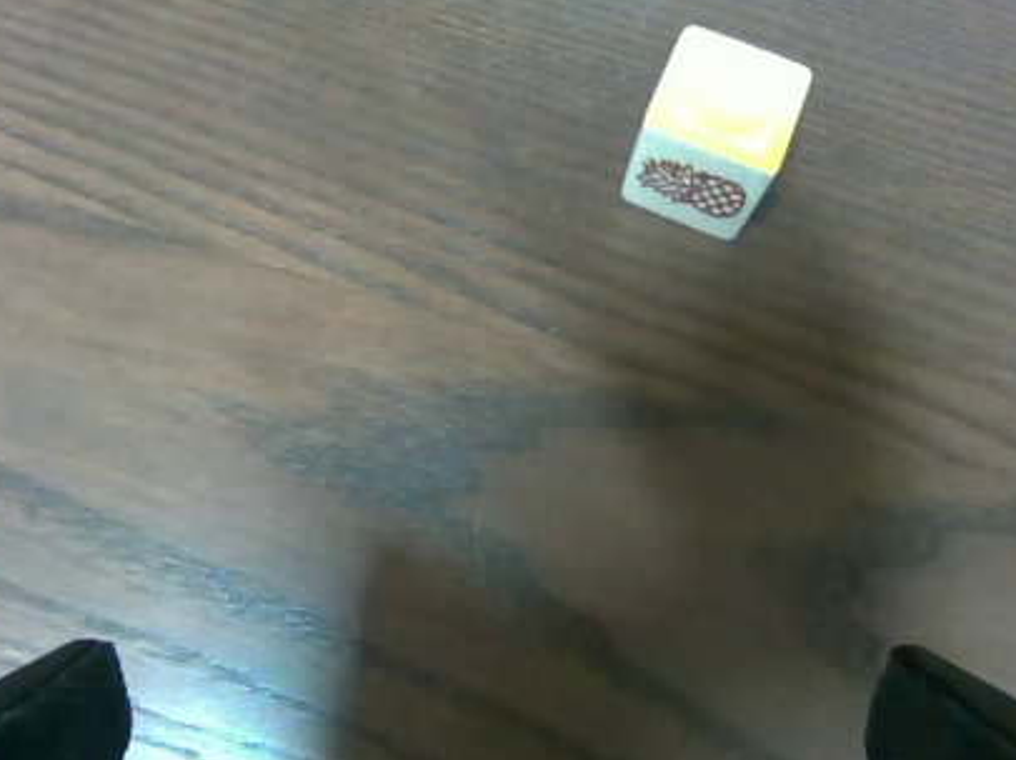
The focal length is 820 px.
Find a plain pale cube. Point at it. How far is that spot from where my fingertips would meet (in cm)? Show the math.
Where the fingertips would meet: pixel (484, 686), depth ~ 9.5 cm
Plain pale cube: pixel (731, 88), depth ~ 17.1 cm
Ahead = object depth - fingertip depth = 17.1 - 9.5 = 7.6 cm
Right of the fingertips ~ 5.1 cm
Down from the fingertips ~ -9.9 cm
Distance = sqrt(ahead**2 + right**2 + down**2) = sqrt(7.6**2 + 5.1**2 + (-9.9)**2) = 13.5 cm
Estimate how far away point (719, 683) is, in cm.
16.6
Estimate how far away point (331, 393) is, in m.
0.181
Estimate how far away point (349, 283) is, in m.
0.189
